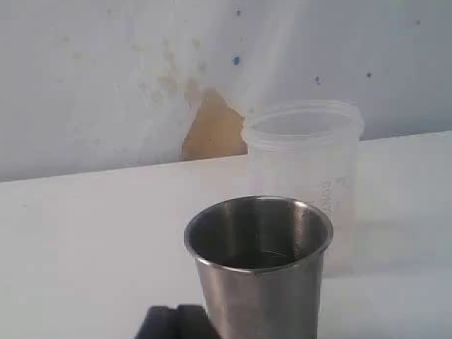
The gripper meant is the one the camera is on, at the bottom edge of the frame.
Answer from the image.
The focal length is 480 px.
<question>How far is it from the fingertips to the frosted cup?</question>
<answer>about 31.4 cm</answer>
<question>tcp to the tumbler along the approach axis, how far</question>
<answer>about 13.4 cm</answer>
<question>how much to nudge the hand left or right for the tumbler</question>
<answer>right: 5.1 cm</answer>
